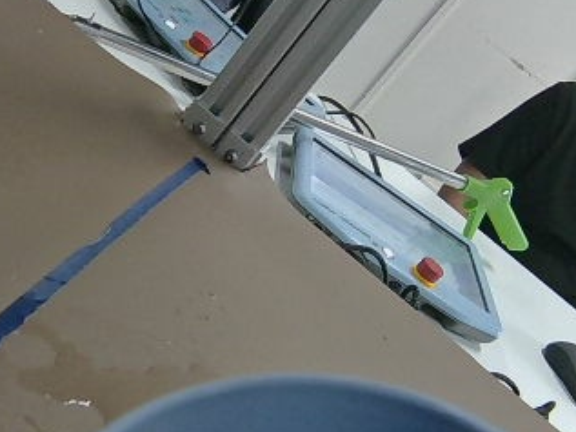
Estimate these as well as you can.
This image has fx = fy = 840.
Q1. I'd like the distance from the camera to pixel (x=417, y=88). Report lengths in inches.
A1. About 100.3in

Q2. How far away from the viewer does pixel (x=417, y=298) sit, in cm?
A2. About 93.2cm

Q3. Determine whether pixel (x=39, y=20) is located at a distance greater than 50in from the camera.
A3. No

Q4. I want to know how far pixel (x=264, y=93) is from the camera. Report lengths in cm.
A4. About 62.2cm

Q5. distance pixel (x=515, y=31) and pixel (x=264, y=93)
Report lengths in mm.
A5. About 1985mm

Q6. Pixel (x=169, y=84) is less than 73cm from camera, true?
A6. No

